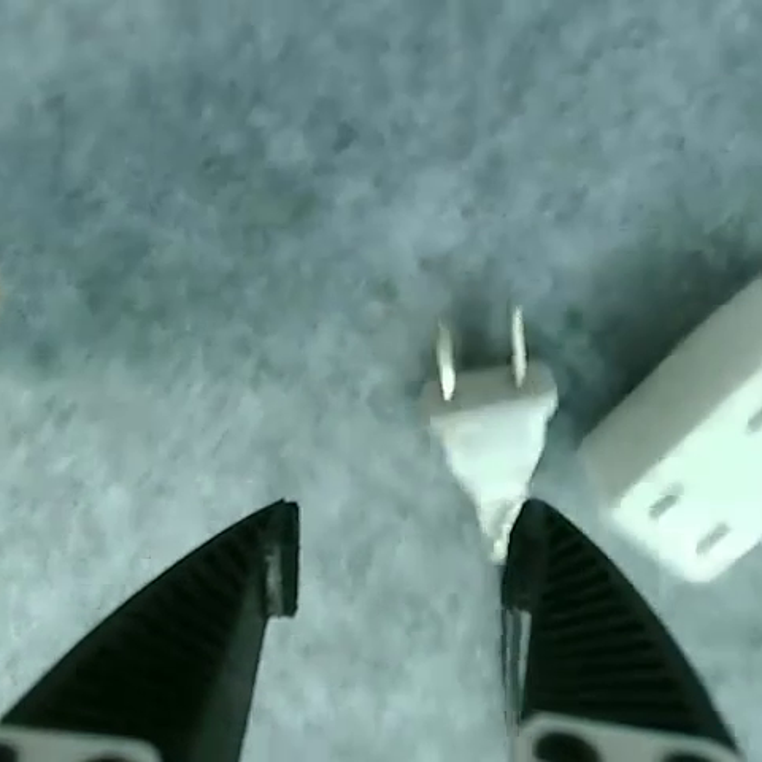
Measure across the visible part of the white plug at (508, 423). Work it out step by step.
Physical size: about 2.5 cm
Edge pixels: (443, 455), (557, 400)
Size in the image = sqrt((557 - 443)^2 + (455 - 400)^2) = 127 px
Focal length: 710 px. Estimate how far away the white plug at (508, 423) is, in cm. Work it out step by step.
Depth = focal length * physical size / size in the image = 710 * 2.5 / 127 = 14.0 cm
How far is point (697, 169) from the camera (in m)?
0.123
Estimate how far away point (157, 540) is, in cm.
15.8
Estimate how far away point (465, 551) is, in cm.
15.8
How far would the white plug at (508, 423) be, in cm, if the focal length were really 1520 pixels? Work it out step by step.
Depth = focal length * physical size / size in the image = 1520 * 2.5 / 127 = 29.9 cm
